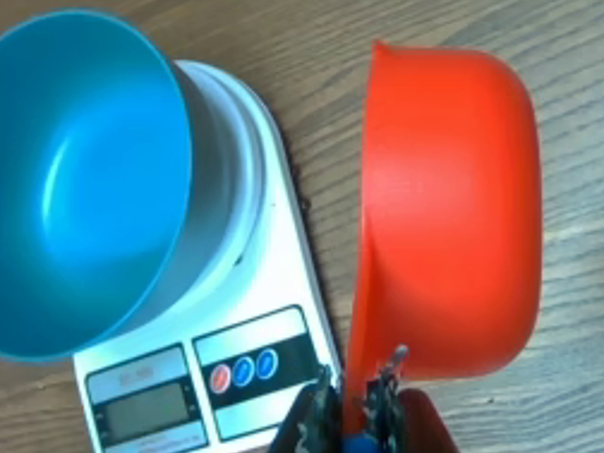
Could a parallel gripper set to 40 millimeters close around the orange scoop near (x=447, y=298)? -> yes
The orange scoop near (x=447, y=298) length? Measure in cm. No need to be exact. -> 5 centimeters
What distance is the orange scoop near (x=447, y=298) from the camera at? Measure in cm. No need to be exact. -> 11 centimeters
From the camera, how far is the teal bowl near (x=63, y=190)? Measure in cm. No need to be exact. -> 44 centimeters
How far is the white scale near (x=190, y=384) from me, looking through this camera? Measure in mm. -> 410 millimeters
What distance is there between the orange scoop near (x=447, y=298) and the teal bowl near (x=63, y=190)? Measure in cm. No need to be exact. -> 38 centimeters
